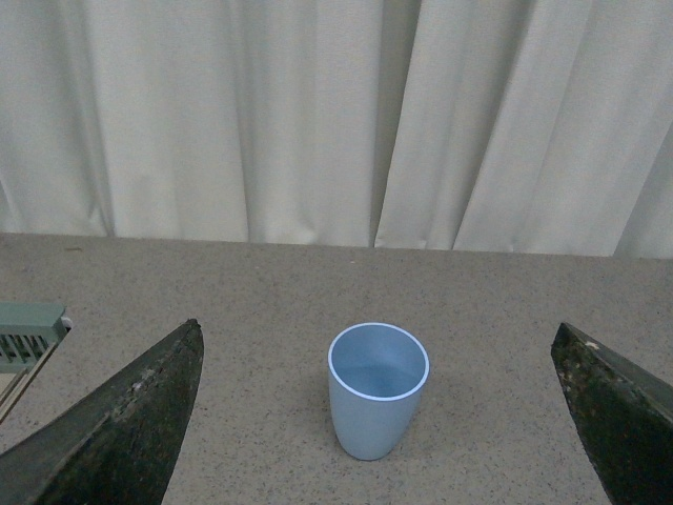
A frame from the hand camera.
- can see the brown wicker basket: No
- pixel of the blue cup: (378, 404)
